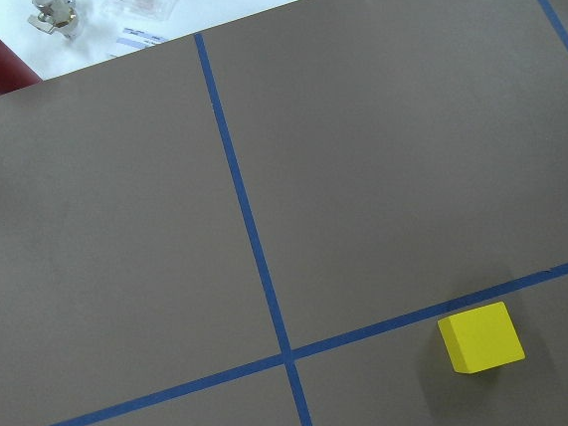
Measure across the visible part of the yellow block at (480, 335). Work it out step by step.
True span: about 4.8 cm
Edge pixels: (473, 310), (489, 367)
Span in pixels = sqrt((489 - 473)^2 + (367 - 310)^2) = 59 px
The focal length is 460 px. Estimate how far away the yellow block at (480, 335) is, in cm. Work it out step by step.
Distance from the camera = focal length * true span / span in pixels = 460 * 4.8 / 59 = 37.4 cm
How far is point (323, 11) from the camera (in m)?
0.56
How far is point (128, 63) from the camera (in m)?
0.57
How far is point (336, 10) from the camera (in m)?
0.56
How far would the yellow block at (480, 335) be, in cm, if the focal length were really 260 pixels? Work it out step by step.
Distance from the camera = focal length * true span / span in pixels = 260 * 4.8 / 59 = 21.2 cm
